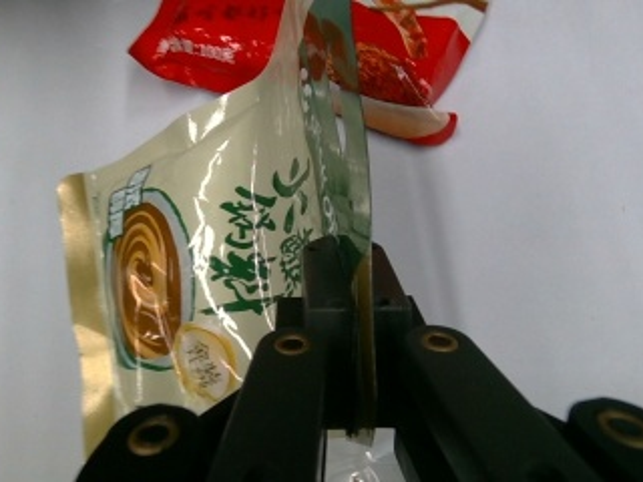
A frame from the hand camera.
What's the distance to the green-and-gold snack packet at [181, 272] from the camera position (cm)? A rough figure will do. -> 18 cm
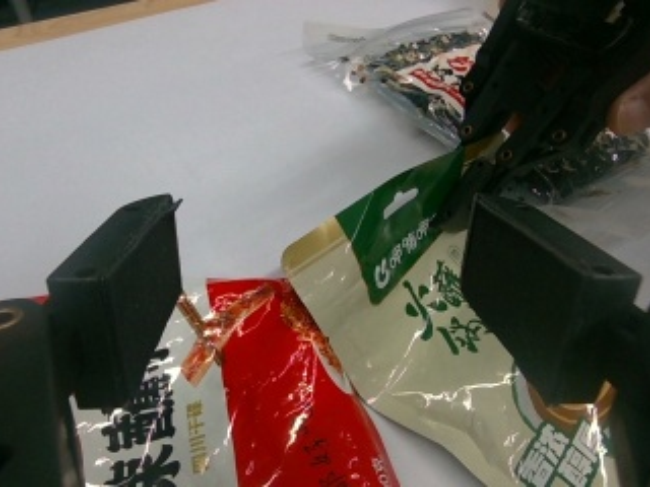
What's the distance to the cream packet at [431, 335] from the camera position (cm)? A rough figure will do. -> 20 cm
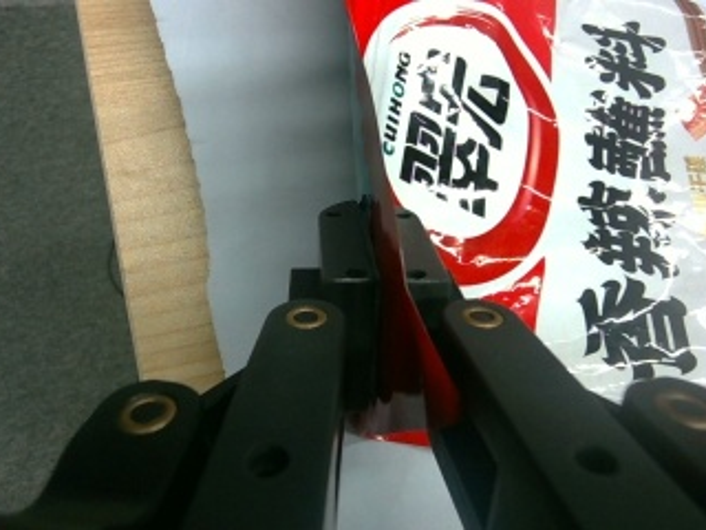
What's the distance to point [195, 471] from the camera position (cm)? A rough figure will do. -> 6 cm
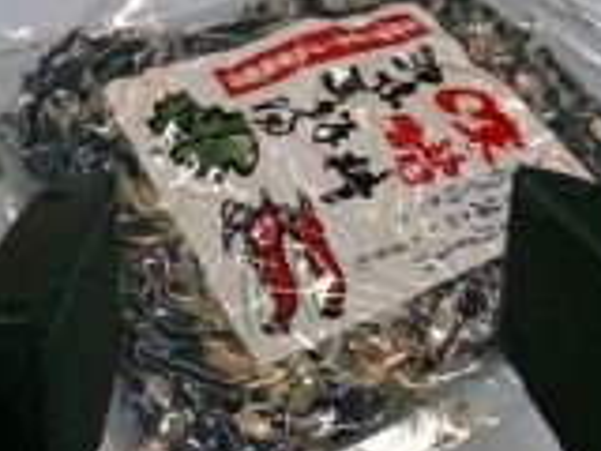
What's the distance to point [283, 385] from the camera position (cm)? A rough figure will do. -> 20 cm
